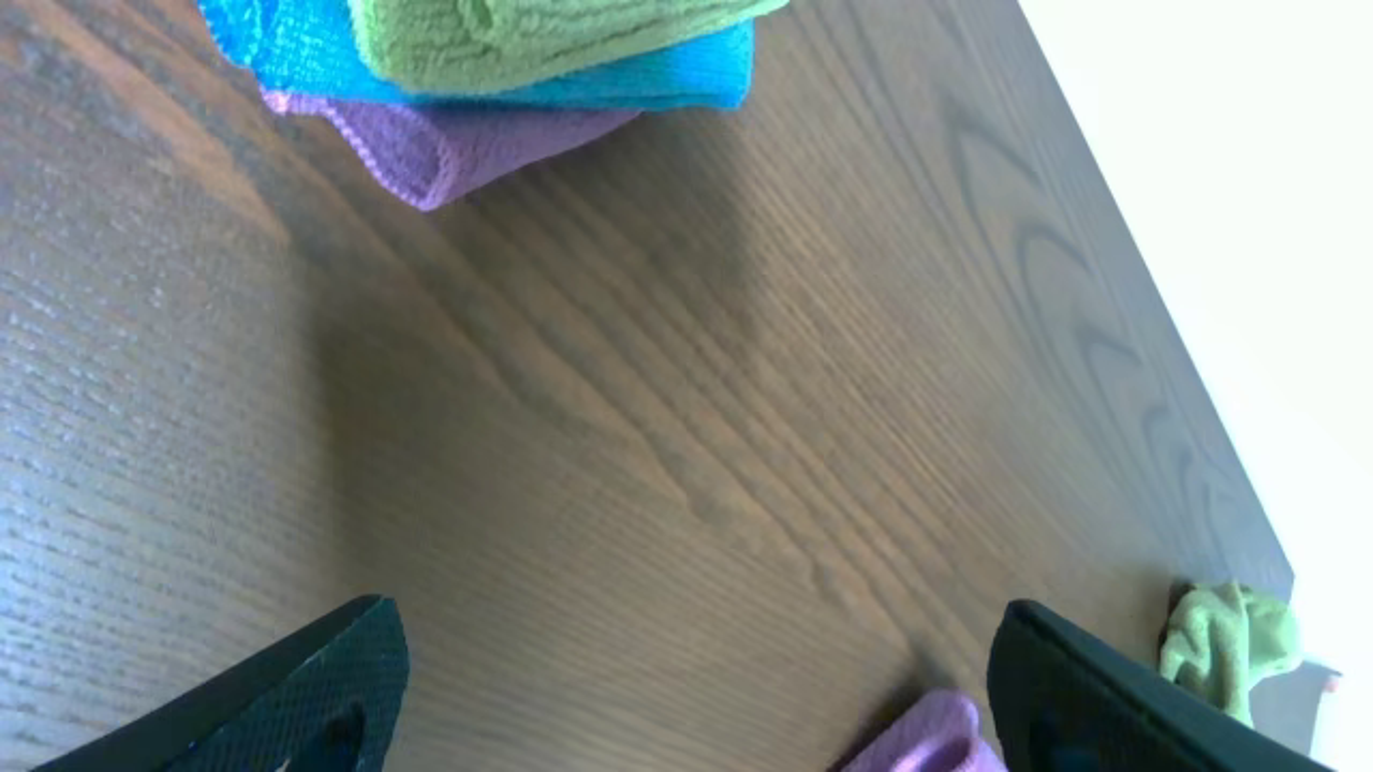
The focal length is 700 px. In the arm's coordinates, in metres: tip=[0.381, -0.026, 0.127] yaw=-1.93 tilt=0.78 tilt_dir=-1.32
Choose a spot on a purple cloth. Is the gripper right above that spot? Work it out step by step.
Purple cloth: at (436, 151)
Where the gripper would land: (387, 484)
Error right in the image ≈ 0.005 m
Error up in the image ≈ 0.091 m
Image right, in the arm's axes = (cos(yaw), sin(yaw)) = (cos(-1.93), sin(-1.93)) = (-0.352, -0.936)
Image up, in the arm's axes = (-sin(yaw), cos(yaw)) = (0.936, -0.352)
Move = error right * image right + error up * image up = 0.005 * (-0.352, -0.936) + 0.091 * (0.936, -0.352) = (0.083, -0.037) m
Goal = tip + move = (0.381, -0.026) + (0.083, -0.037) = (0.464, -0.063) m
Length of the move = sqrt(0.083^2 + (-0.037)^2) = 0.091 m
Lined up (within 0.02 m)? 0.091 >= 0.02, so no
